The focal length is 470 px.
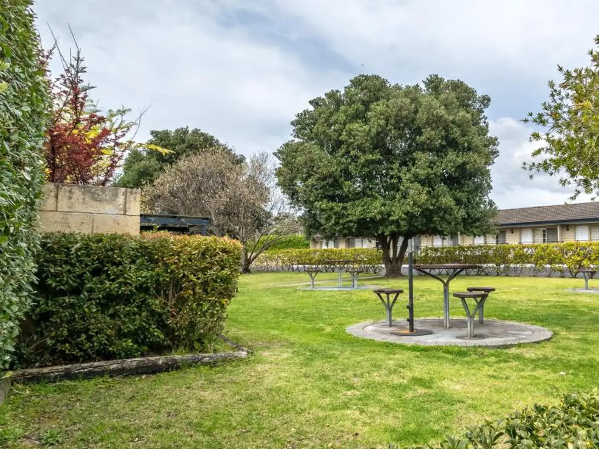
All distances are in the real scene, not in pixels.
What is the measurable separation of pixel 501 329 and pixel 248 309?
615 centimetres

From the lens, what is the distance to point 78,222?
6972 millimetres

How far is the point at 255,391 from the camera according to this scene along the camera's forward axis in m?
4.98

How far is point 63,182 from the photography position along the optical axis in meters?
8.21

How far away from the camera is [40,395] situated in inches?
202

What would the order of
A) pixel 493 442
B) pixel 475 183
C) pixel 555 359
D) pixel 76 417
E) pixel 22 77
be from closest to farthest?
pixel 493 442
pixel 22 77
pixel 76 417
pixel 555 359
pixel 475 183

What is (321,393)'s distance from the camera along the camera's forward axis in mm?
4817

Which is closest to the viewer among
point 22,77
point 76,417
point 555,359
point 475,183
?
point 22,77

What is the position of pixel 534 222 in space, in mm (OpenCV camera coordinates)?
(17959, -136, 33126)

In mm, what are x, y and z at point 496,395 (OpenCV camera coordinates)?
(1928, 1665, 4308)

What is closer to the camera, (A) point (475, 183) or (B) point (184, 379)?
(B) point (184, 379)

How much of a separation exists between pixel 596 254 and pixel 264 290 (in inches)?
628

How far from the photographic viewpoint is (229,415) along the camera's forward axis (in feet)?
14.3

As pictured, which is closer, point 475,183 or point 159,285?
point 159,285

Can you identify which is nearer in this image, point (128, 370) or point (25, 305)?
point (25, 305)

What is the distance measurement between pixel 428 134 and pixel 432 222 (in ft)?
13.0

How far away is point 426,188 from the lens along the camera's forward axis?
66.5 feet

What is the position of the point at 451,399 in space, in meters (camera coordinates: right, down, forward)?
(1.47, 1.67, 4.33)

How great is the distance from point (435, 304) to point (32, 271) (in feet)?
29.2

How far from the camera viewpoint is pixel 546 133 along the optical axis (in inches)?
253

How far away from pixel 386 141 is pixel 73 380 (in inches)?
710

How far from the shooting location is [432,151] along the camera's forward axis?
2107 cm

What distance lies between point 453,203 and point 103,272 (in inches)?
652
